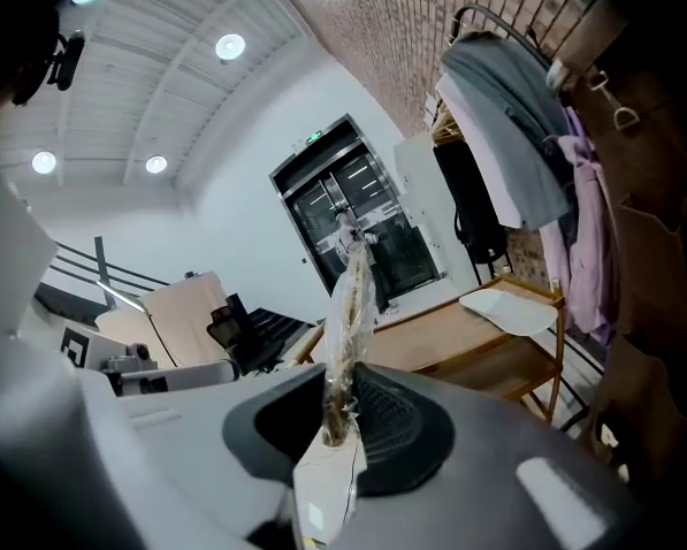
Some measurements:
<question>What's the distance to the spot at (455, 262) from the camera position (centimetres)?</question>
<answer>170.4 cm</answer>
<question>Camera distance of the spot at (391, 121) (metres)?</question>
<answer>2.281 m</answer>
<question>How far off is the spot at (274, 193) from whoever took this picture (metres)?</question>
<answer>3.229 m</answer>
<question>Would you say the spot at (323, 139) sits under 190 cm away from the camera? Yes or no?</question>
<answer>No</answer>
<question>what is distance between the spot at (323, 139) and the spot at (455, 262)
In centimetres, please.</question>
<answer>301.4 cm</answer>
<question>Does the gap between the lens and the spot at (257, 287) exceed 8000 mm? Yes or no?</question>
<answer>No</answer>
